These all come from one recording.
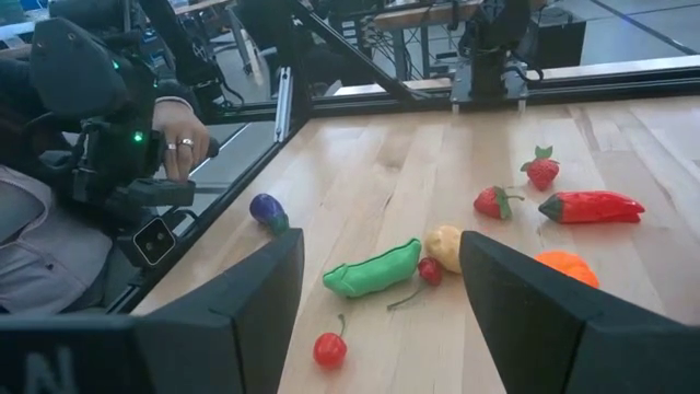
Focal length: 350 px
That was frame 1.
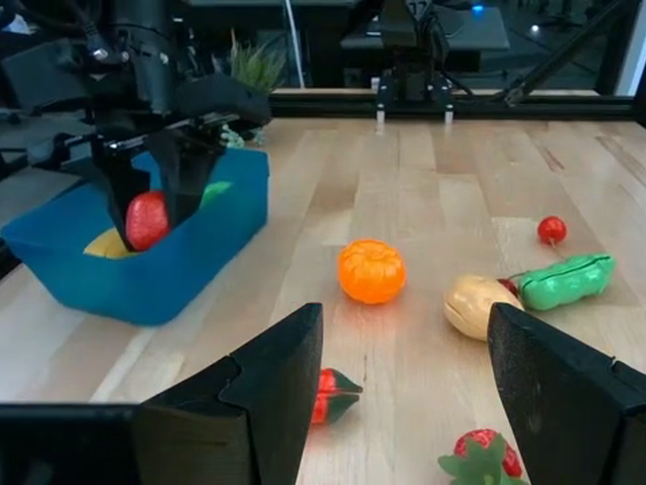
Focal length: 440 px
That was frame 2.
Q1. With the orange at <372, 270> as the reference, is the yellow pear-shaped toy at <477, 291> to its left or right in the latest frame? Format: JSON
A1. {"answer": "right"}

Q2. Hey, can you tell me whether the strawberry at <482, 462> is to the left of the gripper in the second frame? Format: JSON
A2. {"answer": false}

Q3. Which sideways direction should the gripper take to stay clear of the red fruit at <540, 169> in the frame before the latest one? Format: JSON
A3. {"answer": "left"}

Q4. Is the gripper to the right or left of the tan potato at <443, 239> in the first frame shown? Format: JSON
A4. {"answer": "left"}

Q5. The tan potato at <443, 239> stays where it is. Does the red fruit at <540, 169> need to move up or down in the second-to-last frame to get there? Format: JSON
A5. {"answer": "down"}

